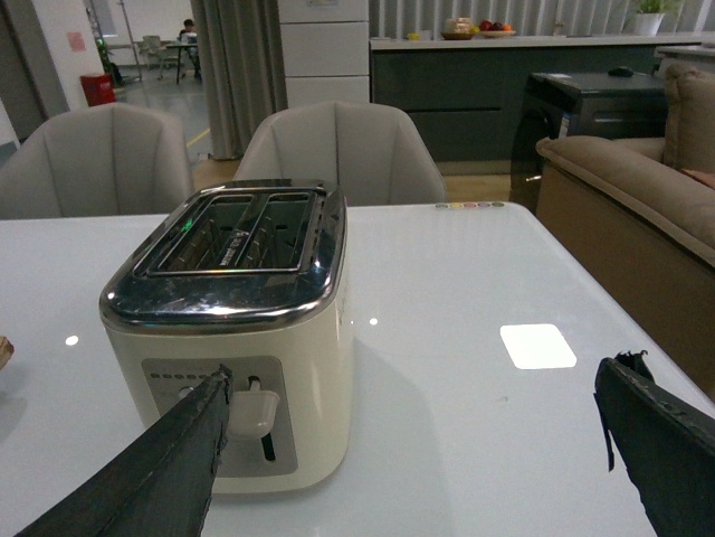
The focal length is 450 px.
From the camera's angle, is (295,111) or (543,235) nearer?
(543,235)

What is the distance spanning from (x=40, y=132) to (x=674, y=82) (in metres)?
1.93

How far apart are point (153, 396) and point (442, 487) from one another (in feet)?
0.78

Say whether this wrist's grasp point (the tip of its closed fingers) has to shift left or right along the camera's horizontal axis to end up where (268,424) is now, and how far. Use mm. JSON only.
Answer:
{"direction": "left", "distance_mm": 57}

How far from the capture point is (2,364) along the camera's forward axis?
17.32 inches

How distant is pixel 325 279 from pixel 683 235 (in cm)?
106.6

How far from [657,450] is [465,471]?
32.4 centimetres

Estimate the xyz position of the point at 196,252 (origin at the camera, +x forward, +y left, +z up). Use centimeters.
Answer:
(34.8, 12.7, 1.7)

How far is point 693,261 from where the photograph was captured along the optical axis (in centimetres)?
98.7

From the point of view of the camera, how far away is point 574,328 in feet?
1.76

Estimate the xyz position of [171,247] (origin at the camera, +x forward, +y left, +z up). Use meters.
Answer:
(0.325, 0.137, 0.019)

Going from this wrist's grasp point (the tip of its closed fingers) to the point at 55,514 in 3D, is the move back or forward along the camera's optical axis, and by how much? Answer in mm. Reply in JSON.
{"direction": "back", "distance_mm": 38}

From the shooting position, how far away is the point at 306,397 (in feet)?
0.92

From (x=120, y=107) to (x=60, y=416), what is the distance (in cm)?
85.6

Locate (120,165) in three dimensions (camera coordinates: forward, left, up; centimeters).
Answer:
(103.8, 56.0, 25.6)

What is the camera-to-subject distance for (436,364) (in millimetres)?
489

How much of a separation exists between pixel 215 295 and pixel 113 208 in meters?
0.98

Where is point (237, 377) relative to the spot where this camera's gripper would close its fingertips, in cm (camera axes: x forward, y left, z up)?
(15.9, 7.9, -3.8)

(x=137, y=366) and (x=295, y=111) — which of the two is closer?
(x=137, y=366)

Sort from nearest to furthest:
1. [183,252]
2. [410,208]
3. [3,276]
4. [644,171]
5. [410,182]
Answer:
[183,252] → [3,276] → [410,208] → [410,182] → [644,171]

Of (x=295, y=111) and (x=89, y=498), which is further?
(x=295, y=111)

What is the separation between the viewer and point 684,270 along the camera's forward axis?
101.4cm

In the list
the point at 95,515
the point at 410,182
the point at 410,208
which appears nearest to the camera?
the point at 95,515

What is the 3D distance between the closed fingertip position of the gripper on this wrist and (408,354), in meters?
0.41

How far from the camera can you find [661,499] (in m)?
0.08

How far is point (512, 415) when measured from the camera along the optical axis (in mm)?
424

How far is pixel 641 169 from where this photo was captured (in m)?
1.22
